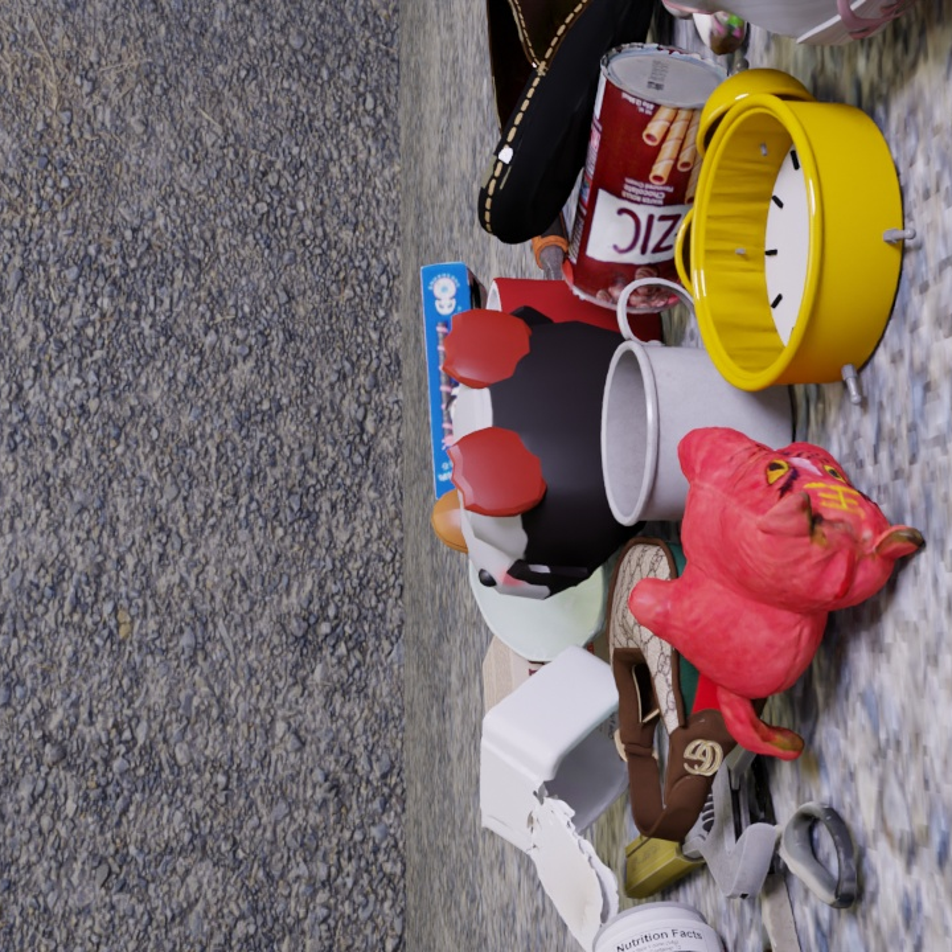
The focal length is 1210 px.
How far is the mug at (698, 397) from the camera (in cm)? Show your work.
Edges: (678, 283), (678, 521)
True span ≈ 11.0 cm
Span in the image = 521 − 283 = 238 px
Distance = focal length × true span ÷ span in the image = 1210 × 11.0 ÷ 238 = 55.9 cm
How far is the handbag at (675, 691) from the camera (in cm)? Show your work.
Edges: (626, 542), (684, 839)
True span ≈ 14.5 cm
Span in the image = √((684 − 626)² + (839 − 542)²) = 303 px
Distance = focal length × true span ÷ span in the image = 1210 × 14.5 ÷ 303 = 57.9 cm
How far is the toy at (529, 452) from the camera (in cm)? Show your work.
Edges: (527, 307), (550, 596)
True span ≈ 16.5 cm
Span in the image = √((550 − 527)² + (596 − 307)²) = 290 px
Distance = focal length × true span ÷ span in the image = 1210 × 16.5 ÷ 290 = 68.8 cm
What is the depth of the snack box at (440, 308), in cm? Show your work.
Edges: (438, 263), (452, 489)
True span ≈ 15.3 cm
Span in the image = √((452 − 438)² + (489 − 263)²) = 226 px
Distance = focal length × true span ÷ span in the image = 1210 × 15.3 ÷ 226 = 81.9 cm
